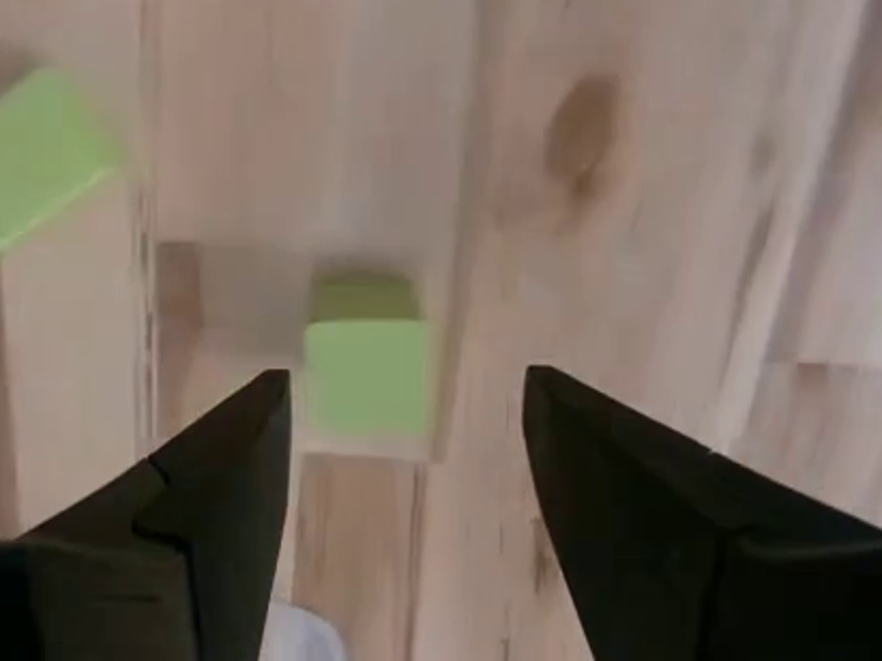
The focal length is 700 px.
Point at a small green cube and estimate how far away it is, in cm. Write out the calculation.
Position in the image: (370, 372)
Opposite edges: (368, 277), (368, 434)
Size in the image = 434 − 277 = 157 px
Actual size ≈ 4.2 cm
Distance = focal length × actual size / size in the image = 700 × 4.2 / 157 = 18.7 cm
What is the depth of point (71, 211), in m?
0.191
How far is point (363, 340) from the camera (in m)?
0.170
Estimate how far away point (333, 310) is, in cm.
17.6
